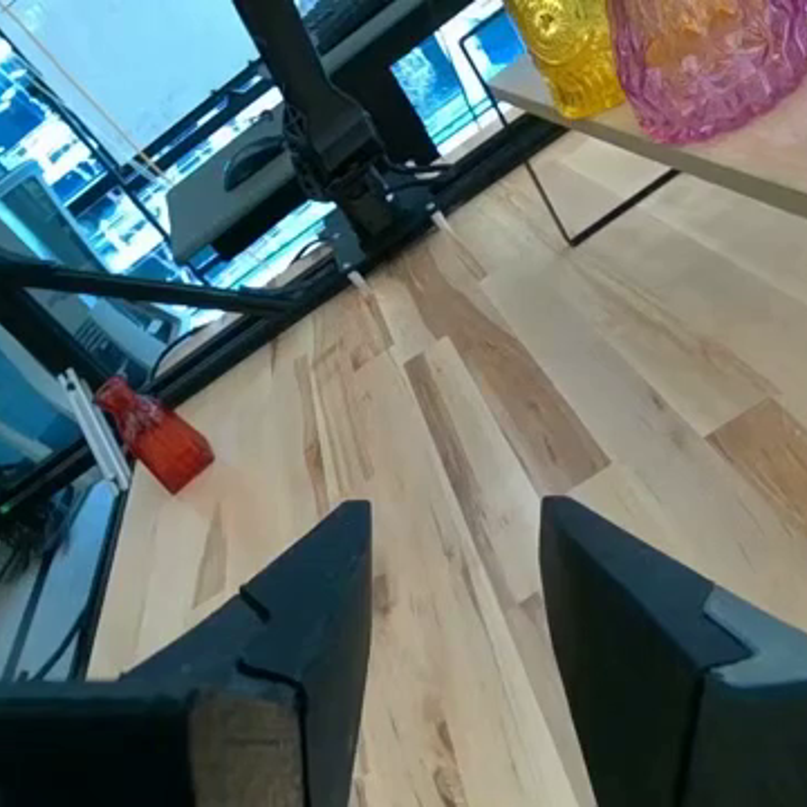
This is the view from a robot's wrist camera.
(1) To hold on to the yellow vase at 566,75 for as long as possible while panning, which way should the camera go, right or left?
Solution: right
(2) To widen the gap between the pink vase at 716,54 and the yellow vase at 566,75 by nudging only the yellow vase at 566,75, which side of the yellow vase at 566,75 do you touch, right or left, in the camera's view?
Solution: right
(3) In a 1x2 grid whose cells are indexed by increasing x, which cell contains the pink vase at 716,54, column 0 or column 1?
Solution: column 1
